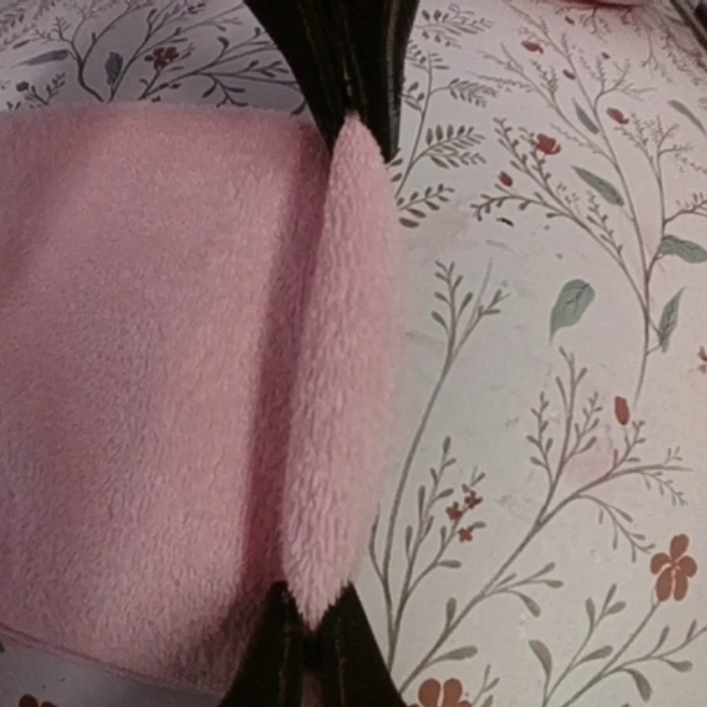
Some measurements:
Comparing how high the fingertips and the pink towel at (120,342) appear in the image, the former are lower.
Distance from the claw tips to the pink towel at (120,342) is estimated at 7.1 cm.
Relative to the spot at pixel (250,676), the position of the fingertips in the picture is higher.
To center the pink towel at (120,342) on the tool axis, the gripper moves 4.5 cm to the left and 4.0 cm up.
